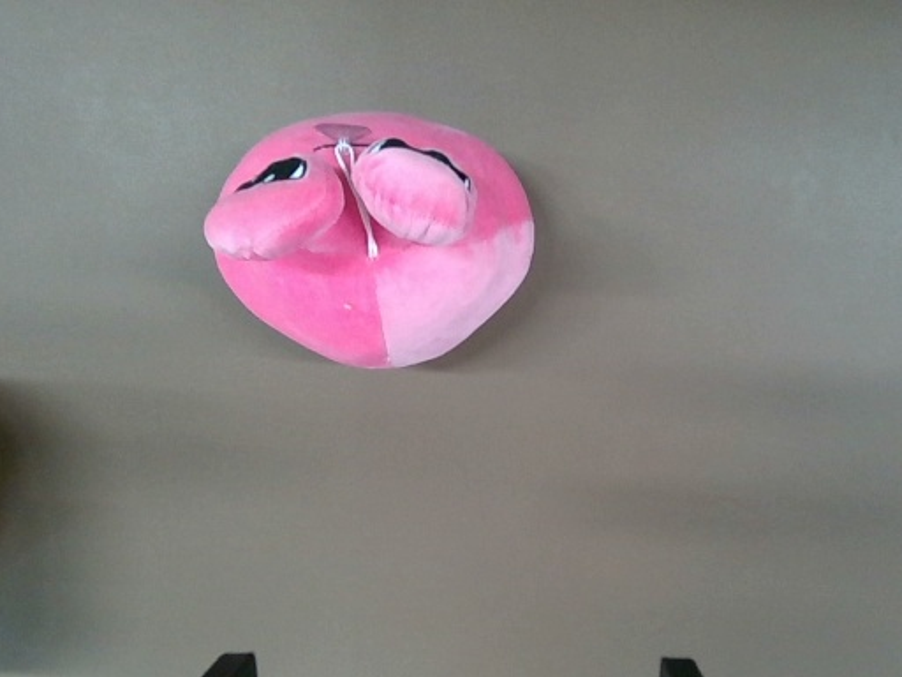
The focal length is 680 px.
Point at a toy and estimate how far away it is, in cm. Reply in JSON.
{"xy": [372, 233], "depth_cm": 32.3}
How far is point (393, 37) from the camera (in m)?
0.441
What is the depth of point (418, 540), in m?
0.538
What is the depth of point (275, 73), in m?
0.447
